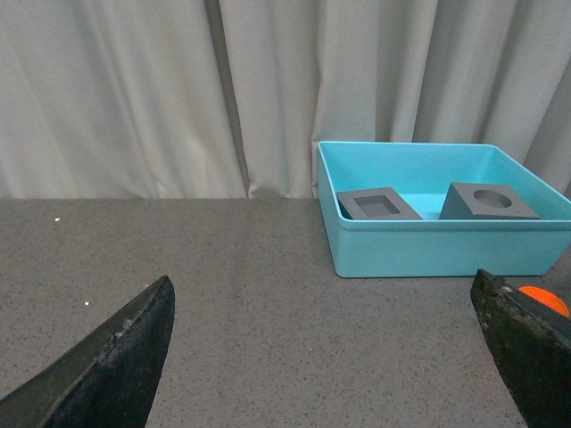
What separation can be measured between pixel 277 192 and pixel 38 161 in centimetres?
40.8

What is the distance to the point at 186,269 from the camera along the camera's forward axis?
49.3cm

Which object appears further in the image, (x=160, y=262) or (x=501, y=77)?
(x=501, y=77)

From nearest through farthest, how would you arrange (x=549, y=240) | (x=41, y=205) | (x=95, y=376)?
(x=95, y=376) < (x=549, y=240) < (x=41, y=205)

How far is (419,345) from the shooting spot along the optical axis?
396mm

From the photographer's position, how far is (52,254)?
510mm

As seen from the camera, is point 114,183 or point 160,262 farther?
point 114,183

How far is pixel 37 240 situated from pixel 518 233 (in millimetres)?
673

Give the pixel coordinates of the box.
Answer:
(428,242)

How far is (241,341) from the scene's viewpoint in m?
0.396

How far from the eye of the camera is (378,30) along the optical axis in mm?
514

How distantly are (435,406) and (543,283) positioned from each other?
0.866 feet

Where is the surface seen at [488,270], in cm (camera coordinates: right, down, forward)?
(27.6, 6.9, 48.1)

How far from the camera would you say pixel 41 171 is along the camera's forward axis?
607 mm

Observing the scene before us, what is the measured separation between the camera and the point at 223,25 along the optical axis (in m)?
0.491

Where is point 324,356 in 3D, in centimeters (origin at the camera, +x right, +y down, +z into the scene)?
(4.2, 14.7, 38.3)

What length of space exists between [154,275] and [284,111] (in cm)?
32.1

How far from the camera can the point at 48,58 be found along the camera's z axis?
0.498m
